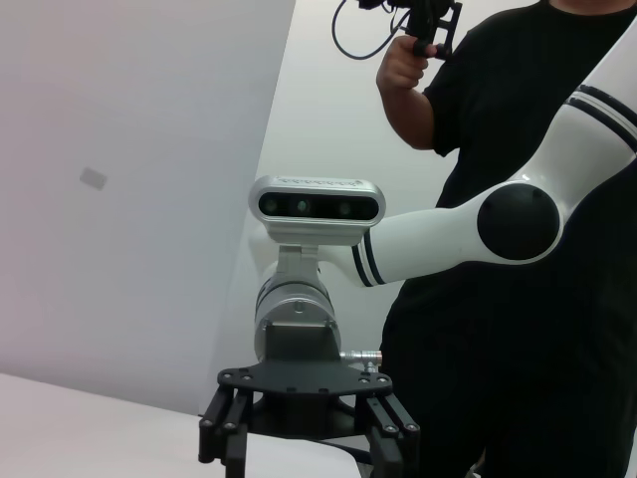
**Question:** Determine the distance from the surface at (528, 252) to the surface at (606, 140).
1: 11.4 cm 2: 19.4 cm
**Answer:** 1

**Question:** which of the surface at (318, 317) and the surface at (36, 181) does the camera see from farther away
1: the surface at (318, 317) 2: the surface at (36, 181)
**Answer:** 2

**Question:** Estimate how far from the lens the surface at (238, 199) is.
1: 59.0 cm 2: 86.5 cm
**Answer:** 2

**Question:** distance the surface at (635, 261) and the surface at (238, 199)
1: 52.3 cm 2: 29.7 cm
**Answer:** 1

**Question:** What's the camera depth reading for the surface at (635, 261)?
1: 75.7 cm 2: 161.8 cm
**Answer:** 1

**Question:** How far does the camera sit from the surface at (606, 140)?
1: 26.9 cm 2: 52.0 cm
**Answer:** 2

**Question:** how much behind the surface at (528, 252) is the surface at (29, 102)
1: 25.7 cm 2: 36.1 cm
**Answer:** 1

